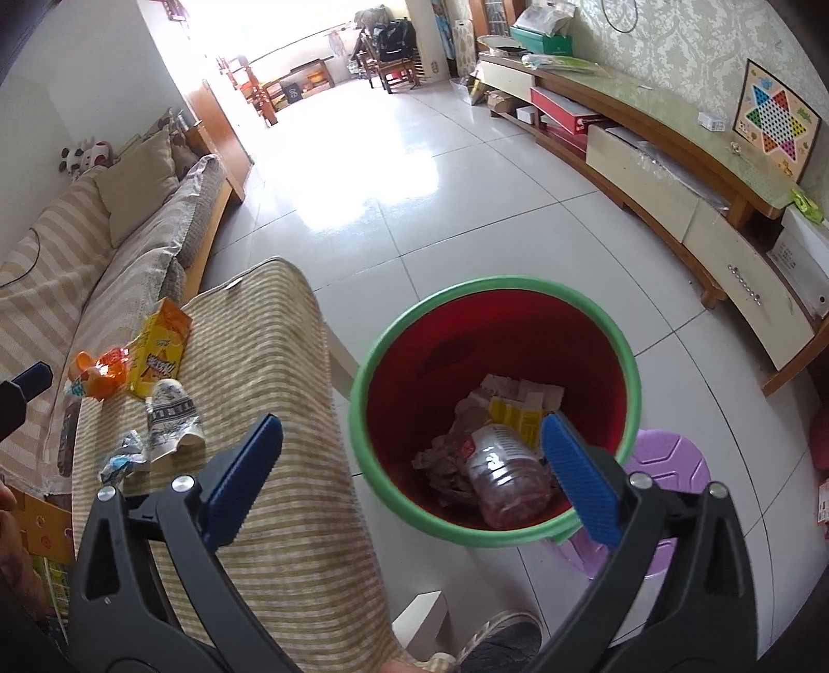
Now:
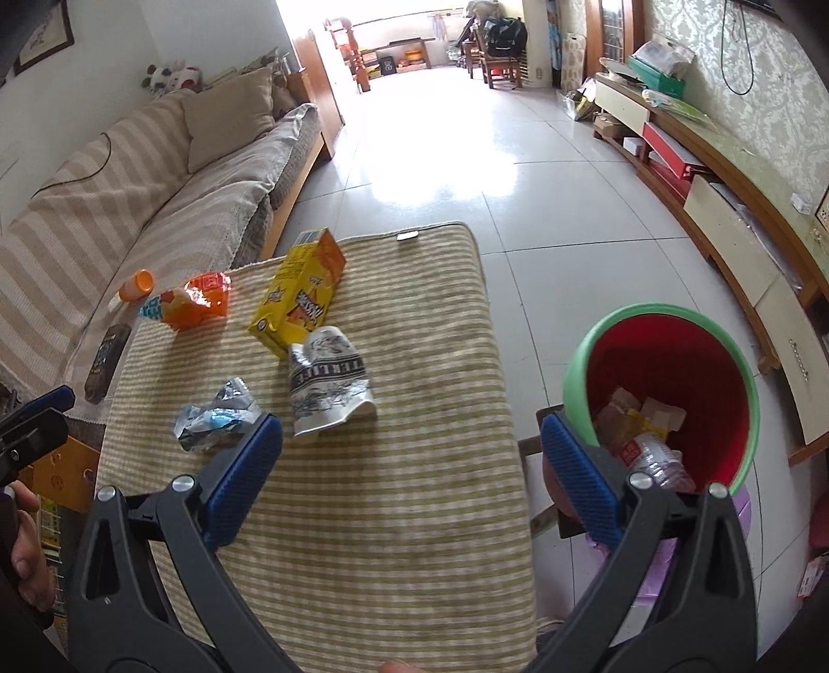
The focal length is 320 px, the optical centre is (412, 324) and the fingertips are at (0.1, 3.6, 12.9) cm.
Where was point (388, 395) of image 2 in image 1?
[211, 426]
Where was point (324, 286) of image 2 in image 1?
[173, 345]
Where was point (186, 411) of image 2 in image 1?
[105, 461]
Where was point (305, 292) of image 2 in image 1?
[154, 355]
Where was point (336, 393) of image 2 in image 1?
[171, 430]
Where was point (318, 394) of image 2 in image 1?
[157, 433]
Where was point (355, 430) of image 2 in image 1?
[194, 457]
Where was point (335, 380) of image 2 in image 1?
[170, 420]
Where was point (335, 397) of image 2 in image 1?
[171, 433]
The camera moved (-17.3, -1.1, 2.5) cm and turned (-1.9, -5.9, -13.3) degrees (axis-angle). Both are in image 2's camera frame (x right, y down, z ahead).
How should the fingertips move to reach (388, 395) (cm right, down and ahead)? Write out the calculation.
Match in image 1: (211, 426)
Lens distortion: too large to triangulate
Depth ~ 26.3 cm
Right of the camera = (x - centre x) * depth / focal length = (388 - 412) * 26.3 / 320 = -2.0 cm
Down from the camera = (y - centre y) * depth / focal length = (395 - 324) * 26.3 / 320 = 5.8 cm
From the fingertips = (right, down, depth) - fingertips = (-2.0, 5.8, 26.3) - (0.1, 3.6, 12.9) = (-2.1, 2.2, 13.4) cm
If I closed now, would that point be between the fingertips? no
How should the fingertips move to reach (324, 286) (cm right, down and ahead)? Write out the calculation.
Match in image 1: (173, 345)
Lens distortion: too large to triangulate
Depth ~ 32.4 cm
Right of the camera ~ -9.2 cm
Down from the camera ~ -4.1 cm
From the fingertips = (right, down, depth) - fingertips = (-9.2, -4.1, 32.4) - (0.1, 3.6, 12.9) = (-9.3, -7.7, 19.5) cm
If I closed now, would that point be between the fingertips? no
